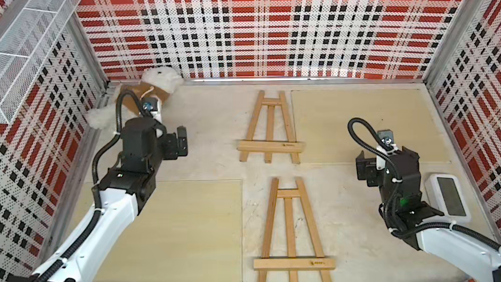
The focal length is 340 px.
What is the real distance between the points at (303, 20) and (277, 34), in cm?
9.6
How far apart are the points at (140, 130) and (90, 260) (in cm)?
23.2
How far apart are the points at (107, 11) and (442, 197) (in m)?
1.09
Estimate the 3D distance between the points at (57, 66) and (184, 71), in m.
0.41
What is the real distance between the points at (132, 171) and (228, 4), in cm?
61.8
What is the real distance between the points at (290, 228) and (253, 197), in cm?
13.1
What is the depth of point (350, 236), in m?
0.89
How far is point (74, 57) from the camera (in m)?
1.10
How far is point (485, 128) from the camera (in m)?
0.99
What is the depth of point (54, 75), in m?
0.99
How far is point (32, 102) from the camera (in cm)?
89.0
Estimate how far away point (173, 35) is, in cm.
114.1
